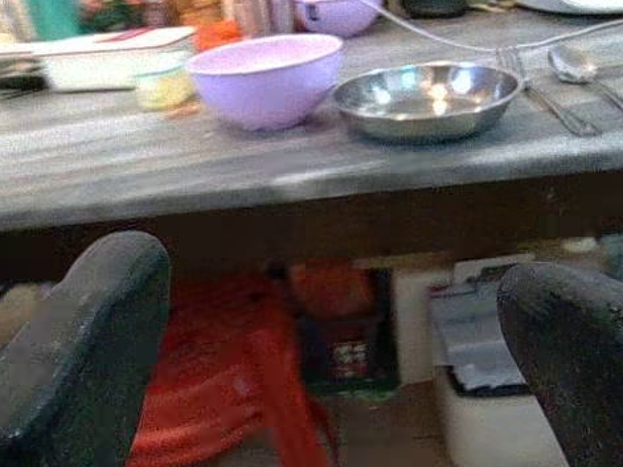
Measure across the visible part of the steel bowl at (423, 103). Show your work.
Real size: about 14.2 cm
Endpoints: (333, 103), (511, 103)
Size in the image = 511 - 333 = 178 px
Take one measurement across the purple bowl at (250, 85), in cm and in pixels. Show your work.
Real size: about 12.3 cm
Endpoints: (199, 93), (339, 73)
Size in the image = sqrt((339 - 199)^2 + (93 - 73)^2) = 141 px
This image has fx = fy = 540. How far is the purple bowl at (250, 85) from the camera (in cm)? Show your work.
Depth = focal length * real size / size in the image = 540 * 12.3 / 141 = 47.1 cm
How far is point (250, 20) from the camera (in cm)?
71.6
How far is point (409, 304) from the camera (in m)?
0.996
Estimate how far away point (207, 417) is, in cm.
61.2
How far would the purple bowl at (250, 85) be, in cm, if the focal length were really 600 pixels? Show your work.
Depth = focal length * real size / size in the image = 600 * 12.3 / 141 = 52.3 cm
